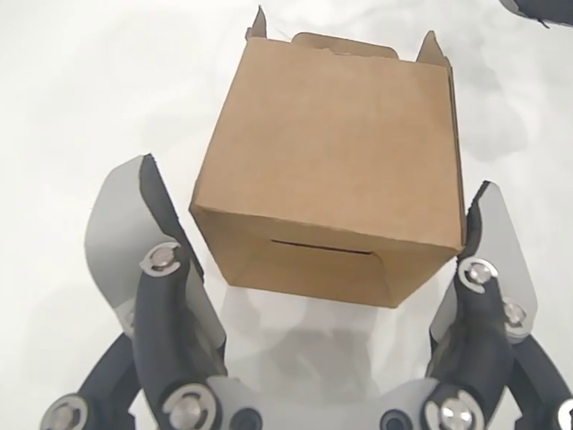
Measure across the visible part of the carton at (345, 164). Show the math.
Real size ≈ 8.2 cm
Endpoints: (206, 152), (461, 174)
Apparent size = sqrt((461 - 206)^2 + (174 - 152)^2) = 256 px
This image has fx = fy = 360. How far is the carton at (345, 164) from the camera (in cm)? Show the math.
Depth = focal length * real size / apparent size = 360 * 8.2 / 256 = 11.5 cm
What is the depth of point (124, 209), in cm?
9.2
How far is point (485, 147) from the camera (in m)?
0.229
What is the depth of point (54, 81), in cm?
22.6
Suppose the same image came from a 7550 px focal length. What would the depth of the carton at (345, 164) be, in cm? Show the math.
Depth = focal length * real size / apparent size = 7550 * 8.2 / 256 = 241.8 cm
